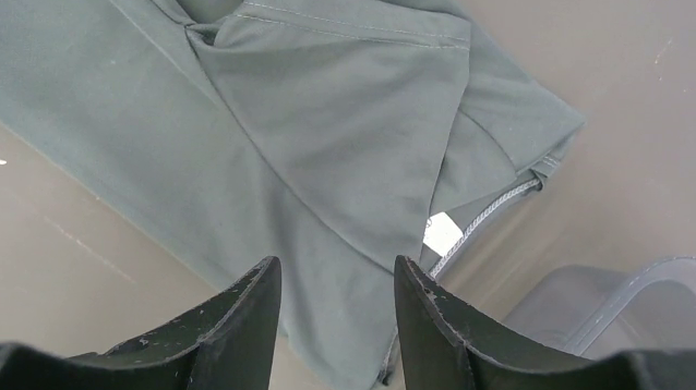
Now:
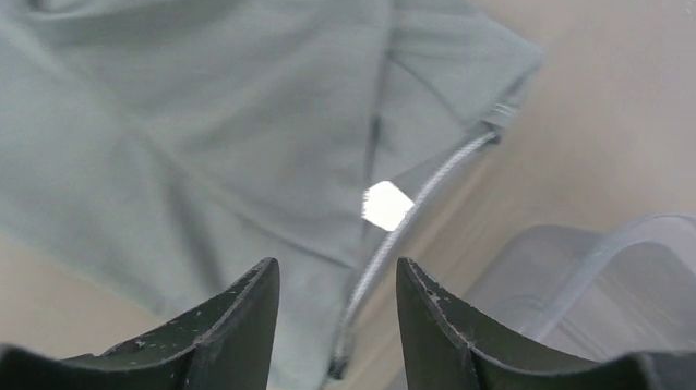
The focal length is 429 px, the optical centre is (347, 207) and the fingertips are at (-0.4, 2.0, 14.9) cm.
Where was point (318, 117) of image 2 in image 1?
[397, 151]
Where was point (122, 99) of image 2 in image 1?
[250, 119]
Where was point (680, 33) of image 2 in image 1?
out of view
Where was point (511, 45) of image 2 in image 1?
[558, 109]
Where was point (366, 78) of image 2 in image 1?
[441, 124]
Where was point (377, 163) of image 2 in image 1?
[439, 195]
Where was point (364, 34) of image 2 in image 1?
[445, 89]
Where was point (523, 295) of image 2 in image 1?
[551, 330]
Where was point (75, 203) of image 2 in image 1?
[192, 198]
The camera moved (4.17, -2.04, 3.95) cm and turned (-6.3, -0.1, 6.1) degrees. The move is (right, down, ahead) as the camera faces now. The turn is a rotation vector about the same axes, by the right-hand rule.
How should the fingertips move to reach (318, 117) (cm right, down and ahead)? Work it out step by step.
Same point in image 1: (397, 151)
Lens distortion: small
Corrected for the turn = (397, 151) rotated by (6.3, 0.1, -6.1) degrees = (390, 97)
Parallax in x = 390 - 318 = 72 px
Pixels from centre = 390 - 347 = 43 px
Depth = (focal length * move right - pixels from centre * move ahead) / parallax = (429 * 4.17 - 43 * 3.95) / 72 = (1788.93 - 169.85) / 72 = 1619.08 / 72 = 22.5 cm
Right of the camera = (x - centre x) * depth / focal length = (318 - 347) * 22.5 / 429 = -1.5 cm
Down from the camera = (y - centre y) * depth / focal length = (117 - 207) * 22.5 / 429 = -4.7 cm
From the fingertips = (right, down, depth) - fingertips = (-1.5, -4.7, 22.5) - (-0.4, 2.0, 14.9) = (-1.1, -6.7, 7.6) cm
Would closing now pinch that exact spot? no
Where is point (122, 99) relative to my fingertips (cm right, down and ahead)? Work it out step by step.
Same point in image 1: (250, 119)
Lens distortion: small
Corrected for the turn = (250, 119) rotated by (6.3, 0.1, -6.1) degrees = (236, 80)
Parallax in x = 236 - 122 = 114 px
Pixels from centre = 236 - 347 = -111 px
Depth = (focal length * move right - pixels from centre * move ahead) / parallax = (429 * 4.17 - (-111) * 3.95) / 114 = (1788.93 - (-438.45)) / 114 = 2227.38 / 114 = 19.5 cm
Right of the camera = (x - centre x) * depth / focal length = (122 - 347) * 19.5 / 429 = -10.2 cm
Down from the camera = (y - centre y) * depth / focal length = (99 - 207) * 19.5 / 429 = -4.9 cm
From the fingertips = (right, down, depth) - fingertips = (-10.2, -4.9, 19.5) - (-0.4, 2.0, 14.9) = (-9.8, -6.9, 4.6) cm
Would closing now pinch that exact spot? no
